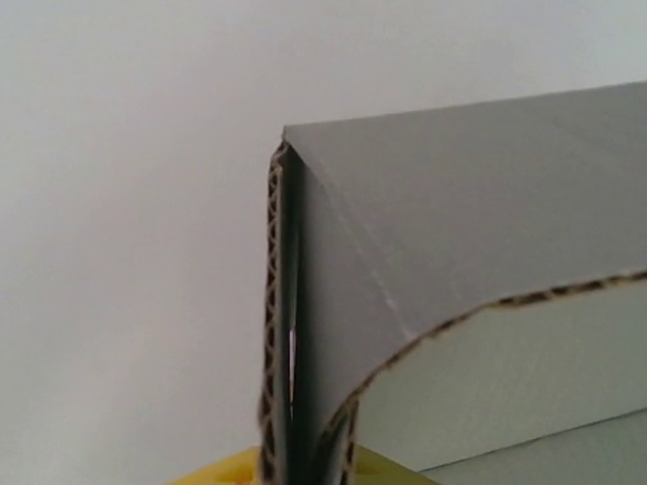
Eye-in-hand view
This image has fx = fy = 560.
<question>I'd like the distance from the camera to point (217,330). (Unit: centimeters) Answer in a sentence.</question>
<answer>The z-distance from the camera to point (217,330) is 24.6 centimeters.</answer>
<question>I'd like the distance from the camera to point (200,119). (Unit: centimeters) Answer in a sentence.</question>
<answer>The z-distance from the camera to point (200,119) is 26.5 centimeters.</answer>
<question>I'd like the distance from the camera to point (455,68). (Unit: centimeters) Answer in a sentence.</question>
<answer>The z-distance from the camera to point (455,68) is 26.2 centimeters.</answer>
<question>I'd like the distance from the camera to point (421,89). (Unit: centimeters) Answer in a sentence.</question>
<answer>The z-distance from the camera to point (421,89) is 26.2 centimeters.</answer>
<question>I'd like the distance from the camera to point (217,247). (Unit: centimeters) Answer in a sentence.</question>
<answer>The z-distance from the camera to point (217,247) is 25.3 centimeters.</answer>
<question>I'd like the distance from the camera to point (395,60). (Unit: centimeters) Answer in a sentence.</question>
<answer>The z-distance from the camera to point (395,60) is 26.5 centimeters.</answer>
